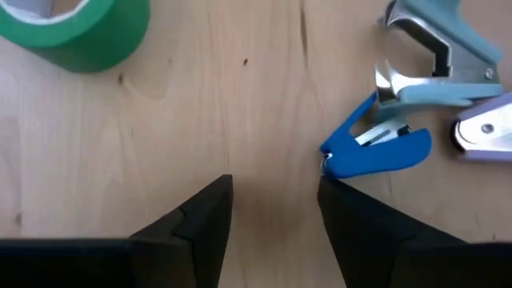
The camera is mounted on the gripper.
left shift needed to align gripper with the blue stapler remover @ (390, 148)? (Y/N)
N
